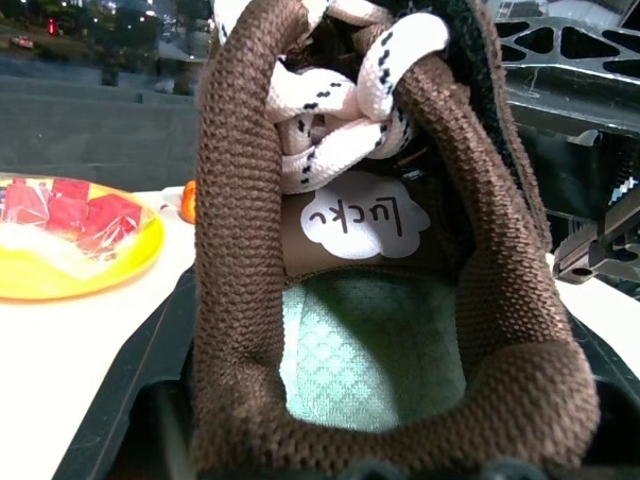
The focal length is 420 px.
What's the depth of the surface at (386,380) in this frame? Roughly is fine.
87 mm

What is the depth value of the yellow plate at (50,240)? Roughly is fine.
346 mm

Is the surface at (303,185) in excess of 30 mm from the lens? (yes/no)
yes

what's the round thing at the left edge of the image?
a yellow plate

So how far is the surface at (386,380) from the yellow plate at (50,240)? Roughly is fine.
355 mm

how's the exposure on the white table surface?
It's overexposed, with the white surface blown out and showing almost no detail.

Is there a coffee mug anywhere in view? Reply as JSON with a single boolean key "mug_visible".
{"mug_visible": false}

